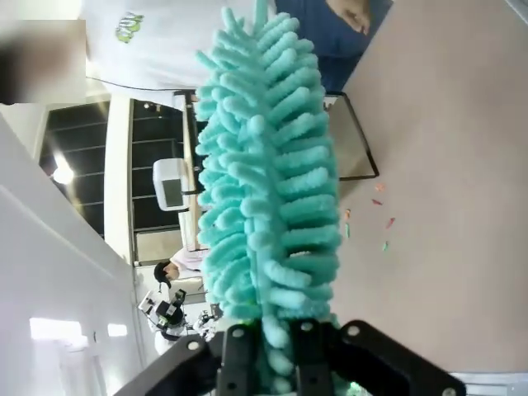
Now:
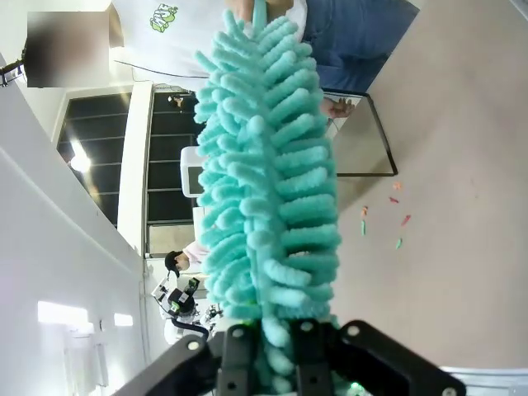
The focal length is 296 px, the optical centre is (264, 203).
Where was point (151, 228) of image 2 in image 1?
[138, 235]
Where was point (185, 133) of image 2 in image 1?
[166, 138]
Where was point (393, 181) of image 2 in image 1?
[375, 183]
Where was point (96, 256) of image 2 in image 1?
[84, 268]
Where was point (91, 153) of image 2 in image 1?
[74, 164]
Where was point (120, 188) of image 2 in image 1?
[105, 197]
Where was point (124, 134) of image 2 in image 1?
[105, 143]
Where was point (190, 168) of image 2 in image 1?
[164, 182]
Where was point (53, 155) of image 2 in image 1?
[34, 170]
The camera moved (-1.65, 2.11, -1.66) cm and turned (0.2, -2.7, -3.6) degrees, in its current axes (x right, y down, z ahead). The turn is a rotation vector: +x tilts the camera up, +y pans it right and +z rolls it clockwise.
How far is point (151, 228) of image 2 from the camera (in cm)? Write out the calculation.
Match in image 1: (138, 235)
Lens distortion: too large to triangulate
Depth by eye ≈ 578.7 cm
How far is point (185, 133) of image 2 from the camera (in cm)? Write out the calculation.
Match in image 1: (166, 138)
Lens distortion: small
Corrected for the turn = (166, 138) rotated by (-0.2, 2.7, 3.6) degrees = (185, 134)
Shift in y = 134 − 133 = 1 px, too small to triangulate
Depth by eye ≈ 624.0 cm
